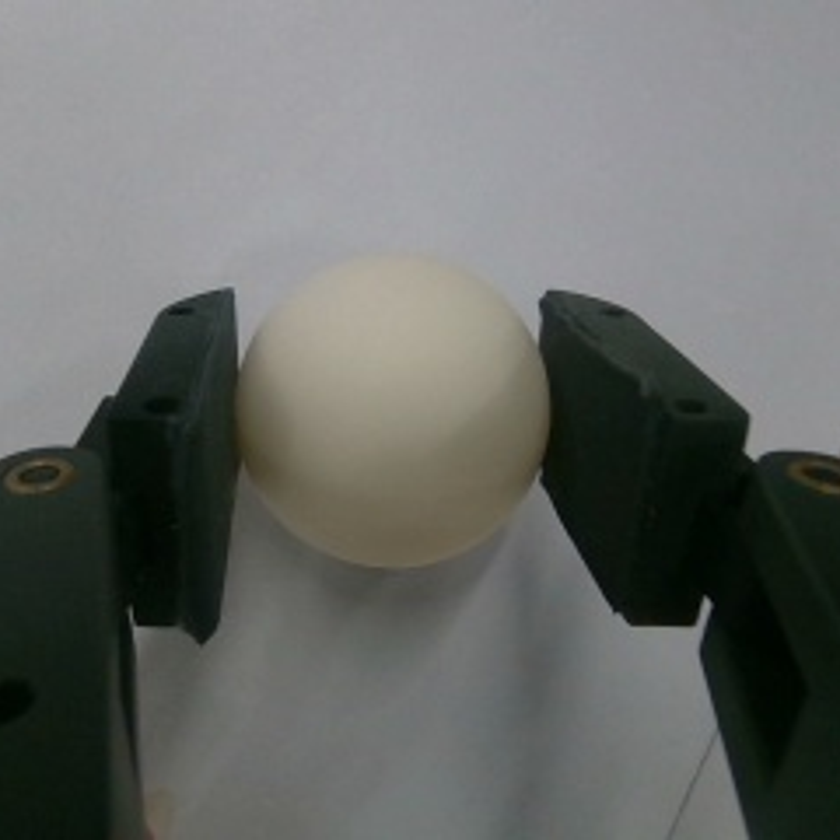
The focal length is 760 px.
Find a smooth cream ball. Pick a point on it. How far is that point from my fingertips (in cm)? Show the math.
Where the fingertips would meet: pixel (372, 386), depth ≈ 10.8 cm
Smooth cream ball: pixel (393, 397), depth ≈ 7.7 cm
Forward = object depth - fingertip depth = 7.7 - 10.8 = -3.1 cm
Right of the fingertips ≈ 0.1 cm
Down from the fingertips ≈ 0.2 cm
Straight-line distance = sqrt(forward^2 + right^2 + down^2) = sqrt((-3.1)^2 + 0.1^2 + 0.2^2) = 3.1 cm
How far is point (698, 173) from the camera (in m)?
0.145
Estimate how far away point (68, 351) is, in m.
0.115
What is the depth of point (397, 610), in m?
0.110
